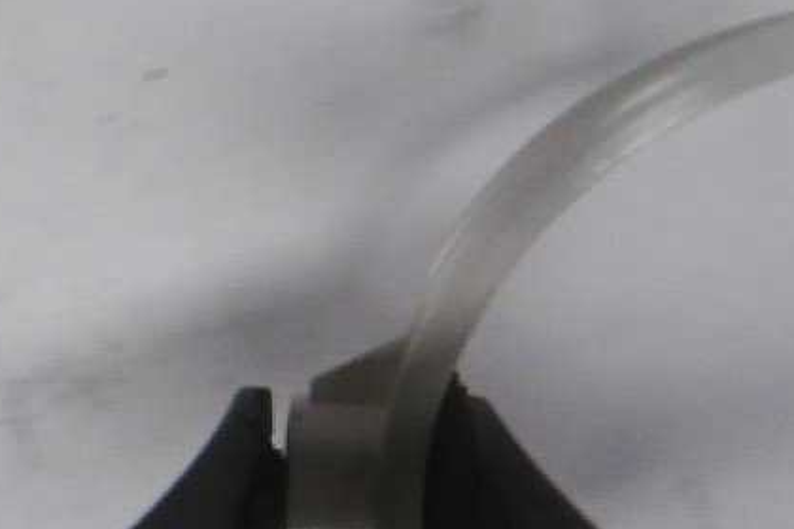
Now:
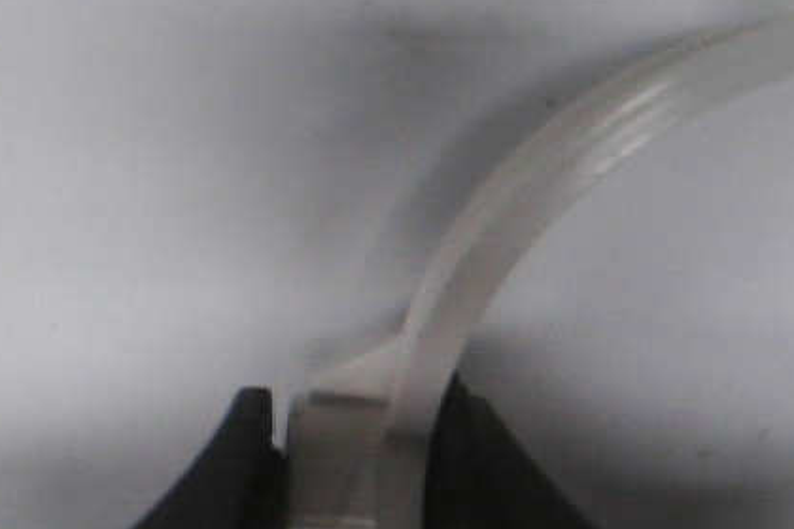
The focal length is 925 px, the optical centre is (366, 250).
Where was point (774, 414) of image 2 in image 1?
out of view
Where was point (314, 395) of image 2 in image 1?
moved
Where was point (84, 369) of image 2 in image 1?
out of view
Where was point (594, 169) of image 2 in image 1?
moved
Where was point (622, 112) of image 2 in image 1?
moved
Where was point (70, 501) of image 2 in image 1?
out of view
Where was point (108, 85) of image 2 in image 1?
out of view
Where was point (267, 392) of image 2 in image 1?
on the gripper
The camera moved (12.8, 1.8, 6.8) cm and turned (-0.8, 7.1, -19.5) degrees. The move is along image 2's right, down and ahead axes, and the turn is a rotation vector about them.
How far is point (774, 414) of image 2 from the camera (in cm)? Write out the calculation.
Same point in image 1: out of view, so can't triangulate
Depth ≈ 15.2 cm
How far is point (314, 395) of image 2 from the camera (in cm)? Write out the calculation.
Same point in image 1: it moved, so can't triangulate
Depth ≈ 12.6 cm
